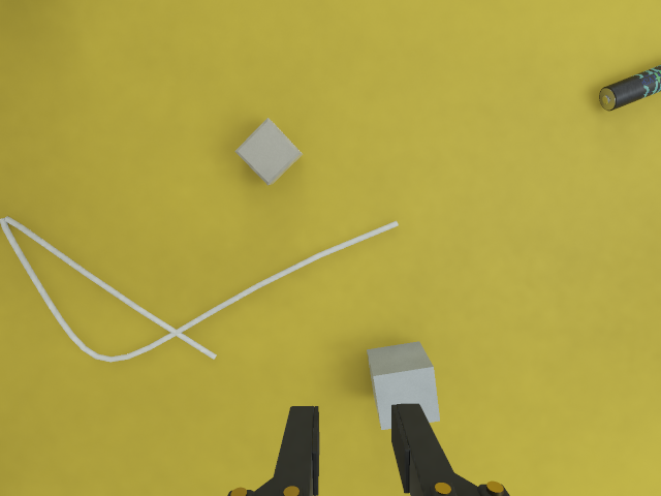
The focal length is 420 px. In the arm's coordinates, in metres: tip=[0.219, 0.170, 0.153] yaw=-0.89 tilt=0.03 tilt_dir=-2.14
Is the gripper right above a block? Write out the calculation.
Block: at (269, 152)
Spot straight below the gripper: (342, 327)
Offset right in the picture ≈ -0.040 m
Offset up in the picture ≈ 0.112 m
Picture right, in the arm's axes = (cos(yaw), sin(yaw)) = (cos(-0.89), sin(-0.89)) = (0.629, -0.777)
Picture up, in the arm's axes = (-sin(yaw), cos(yaw)) = (0.777, 0.629)
Move = offset right × picture right + offset up × picture up = -0.040 × (0.629, -0.777) + 0.112 × (0.777, 0.629) = (0.062, 0.102) m
New position = tip + move = (0.219, 0.170) + (0.062, 0.102) = (0.281, 0.272) m
Length of the move = √(0.062² + 0.102²) = 0.119 m
Lined up (within 0.02 m)? 0.119 ≥ 0.02, so no
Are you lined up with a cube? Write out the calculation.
Cube: at (403, 380)
Spot straight below the gripper: (342, 327)
Offset right in the picture ≈ 0.033 m
Offset up in the picture ≈ -0.019 m
Picture right, in the arm's axes = (cos(yaw), sin(yaw)) = (cos(-0.89), sin(-0.89)) = (0.629, -0.777)
Picture up, in the arm's axes = (-sin(yaw), cos(yaw)) = (0.777, 0.629)
Move = offset right × picture right + offset up × picture up = 0.033 × (0.629, -0.777) + (-0.019) × (0.777, 0.629) = (0.006, -0.038) m
New position = tip + move = (0.219, 0.170) + (0.006, -0.038) = (0.225, 0.132) m
Length of the move = √(0.006² + (-0.038)²) = 0.038 m
Lined up (within 0.02 m)? 0.038 ≥ 0.02, so no
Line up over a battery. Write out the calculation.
Battery: at (631, 89)
Spot straight below the gripper: (342, 327)
Offset right in the picture ≈ 0.164 m
Offset up in the picture ≈ 0.144 m
Picture right, in the arm's axes = (cos(yaw), sin(yaw)) = (cos(-0.89), sin(-0.89)) = (0.629, -0.777)
Picture up, in the arm's axes = (-sin(yaw), cos(yaw)) = (0.777, 0.629)
Move = offset right × picture right + offset up × picture up = 0.164 × (0.629, -0.777) + 0.144 × (0.777, 0.629) = (0.215, -0.037) m
New position = tip + move = (0.219, 0.170) + (0.215, -0.037) = (0.434, 0.133) m
Length of the move = √(0.215² + (-0.037)²) = 0.218 m
Lined up already (within 0.02 m)? 0.218 ≥ 0.02, so no
